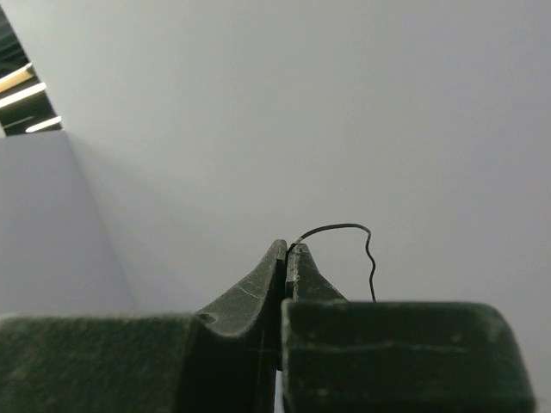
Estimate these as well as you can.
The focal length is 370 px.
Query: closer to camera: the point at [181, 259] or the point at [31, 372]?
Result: point at [31, 372]
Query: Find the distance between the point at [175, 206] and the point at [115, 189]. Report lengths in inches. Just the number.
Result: 7.3
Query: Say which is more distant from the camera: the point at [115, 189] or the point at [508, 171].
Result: point at [115, 189]
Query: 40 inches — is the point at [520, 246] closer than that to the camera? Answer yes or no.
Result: Yes
